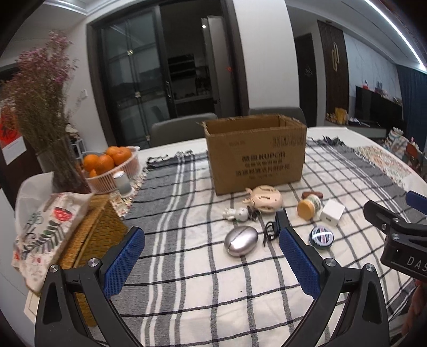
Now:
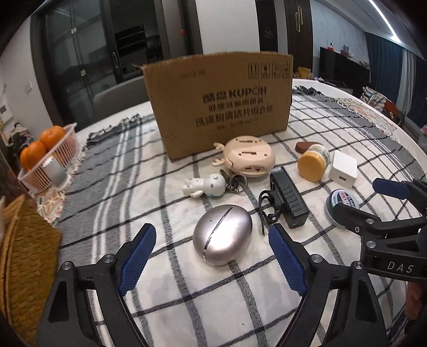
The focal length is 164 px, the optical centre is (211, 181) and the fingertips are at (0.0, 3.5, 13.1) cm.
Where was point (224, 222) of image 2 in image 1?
[242, 233]
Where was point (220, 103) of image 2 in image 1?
[252, 162]
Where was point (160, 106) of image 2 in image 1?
[215, 161]
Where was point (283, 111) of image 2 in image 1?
[297, 168]
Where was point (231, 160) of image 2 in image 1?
[254, 200]
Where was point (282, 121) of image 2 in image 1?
[296, 174]
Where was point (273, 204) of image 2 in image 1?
[273, 229]
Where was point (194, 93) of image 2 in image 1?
[237, 155]
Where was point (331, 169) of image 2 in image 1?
[321, 212]
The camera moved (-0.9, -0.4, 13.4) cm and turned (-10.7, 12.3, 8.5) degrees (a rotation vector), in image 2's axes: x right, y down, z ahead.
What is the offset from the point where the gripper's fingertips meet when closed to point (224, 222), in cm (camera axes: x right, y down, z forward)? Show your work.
Match in image 1: (242, 233)
Lens distortion: too large to triangulate
Depth ≈ 14.3 cm
Right of the camera = (x - centre x) · depth / focal length = (224 - 211) · 14.3 / 164 = 1.1 cm
Down from the camera = (y - centre y) · depth / focal length = (222 - 181) · 14.3 / 164 = 3.6 cm
From the fingertips = (right, down, depth) - fingertips = (1.1, 3.6, 14.3) - (0.0, 3.5, 13.1) = (1.1, 0.1, 1.2) cm
Is that point where the fingertips would close? maybe
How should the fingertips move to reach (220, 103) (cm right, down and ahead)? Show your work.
Match in image 1: (252, 162)
Lens distortion: too large to triangulate
Depth ≈ 21.0 cm
Right of the camera ≈ 1.2 cm
Down from the camera ≈ -10.9 cm
From the fingertips = (right, down, depth) - fingertips = (1.2, -10.9, 21.0) - (0.0, 3.5, 13.1) = (1.2, -14.4, 7.9) cm
Is that point where the fingertips would close? no
